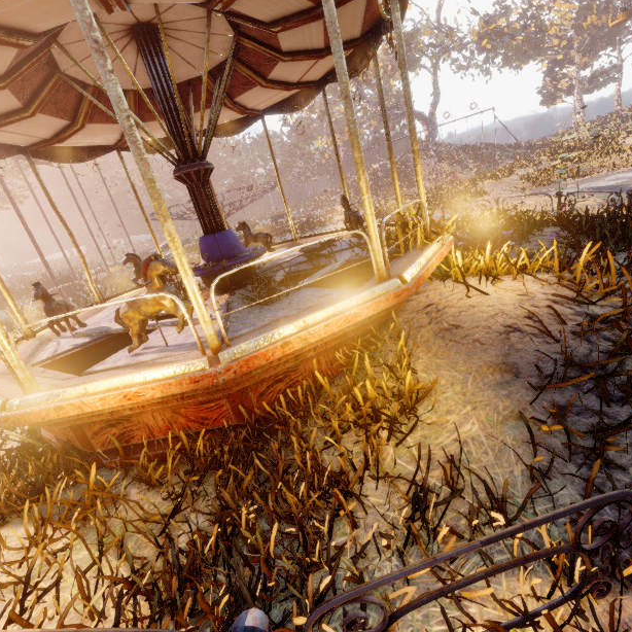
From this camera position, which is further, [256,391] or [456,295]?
[456,295]

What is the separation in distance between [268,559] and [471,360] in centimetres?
236

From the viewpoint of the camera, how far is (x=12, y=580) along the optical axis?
2.52 meters

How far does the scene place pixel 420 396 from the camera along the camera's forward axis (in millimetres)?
2843

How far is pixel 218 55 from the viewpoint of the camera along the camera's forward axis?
232 inches

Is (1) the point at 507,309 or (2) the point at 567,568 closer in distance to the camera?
(2) the point at 567,568

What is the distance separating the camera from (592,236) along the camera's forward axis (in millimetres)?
5632

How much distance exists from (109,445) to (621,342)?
478 cm

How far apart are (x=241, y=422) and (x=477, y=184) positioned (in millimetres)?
25803

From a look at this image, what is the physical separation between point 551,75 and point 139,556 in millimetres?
79555

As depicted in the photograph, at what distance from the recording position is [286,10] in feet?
13.9

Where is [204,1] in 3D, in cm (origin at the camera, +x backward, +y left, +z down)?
(-369, 127, -357)

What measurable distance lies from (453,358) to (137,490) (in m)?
3.40

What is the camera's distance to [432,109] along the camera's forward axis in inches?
1840

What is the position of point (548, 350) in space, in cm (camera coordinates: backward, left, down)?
(-292, -206, 30)

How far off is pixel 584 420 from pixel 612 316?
1185 mm

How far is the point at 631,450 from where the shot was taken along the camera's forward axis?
2186 mm

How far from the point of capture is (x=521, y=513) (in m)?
1.98

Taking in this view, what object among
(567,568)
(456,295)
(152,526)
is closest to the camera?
(567,568)

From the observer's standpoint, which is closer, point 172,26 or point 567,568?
point 567,568

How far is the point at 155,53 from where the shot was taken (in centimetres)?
514

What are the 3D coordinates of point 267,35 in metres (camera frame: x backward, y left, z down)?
(-5.02, 0.76, -4.33)

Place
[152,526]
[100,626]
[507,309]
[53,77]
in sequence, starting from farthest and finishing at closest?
[53,77] → [507,309] → [152,526] → [100,626]
